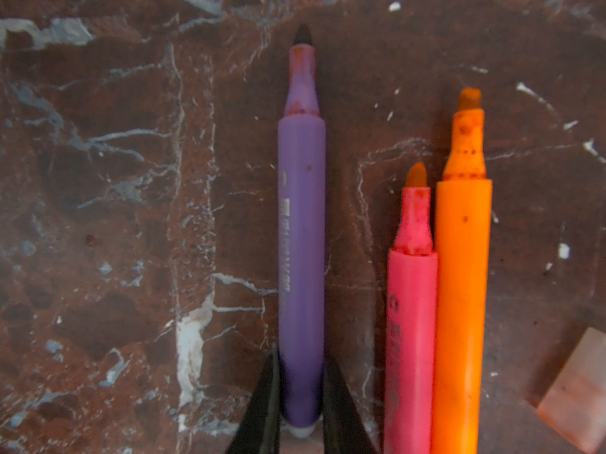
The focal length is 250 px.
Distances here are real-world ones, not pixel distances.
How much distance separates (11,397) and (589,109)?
0.23m

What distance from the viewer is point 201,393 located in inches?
3.94

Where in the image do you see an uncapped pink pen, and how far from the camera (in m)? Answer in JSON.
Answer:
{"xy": [409, 334], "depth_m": 0.082}

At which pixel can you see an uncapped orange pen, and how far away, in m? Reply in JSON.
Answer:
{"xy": [461, 295], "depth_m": 0.080}

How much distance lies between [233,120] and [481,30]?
0.09m

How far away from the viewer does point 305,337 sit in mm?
81

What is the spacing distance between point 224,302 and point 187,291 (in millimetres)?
14

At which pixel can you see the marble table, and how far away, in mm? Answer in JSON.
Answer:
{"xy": [98, 196], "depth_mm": 92}

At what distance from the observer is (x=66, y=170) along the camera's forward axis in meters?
0.09

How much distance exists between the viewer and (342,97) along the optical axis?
0.281 ft

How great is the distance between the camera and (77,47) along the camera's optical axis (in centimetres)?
8.6

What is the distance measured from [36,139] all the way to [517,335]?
186 mm

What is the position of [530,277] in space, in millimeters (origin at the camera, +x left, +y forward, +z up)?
(-81, 92, -17)

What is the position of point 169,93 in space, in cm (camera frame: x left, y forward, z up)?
(4.6, 8.7, 4.3)

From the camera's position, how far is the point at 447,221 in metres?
0.08

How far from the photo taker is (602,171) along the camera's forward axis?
8.7 cm

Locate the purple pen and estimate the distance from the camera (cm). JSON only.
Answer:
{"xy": [302, 235], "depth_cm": 7.7}

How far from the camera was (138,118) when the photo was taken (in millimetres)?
88
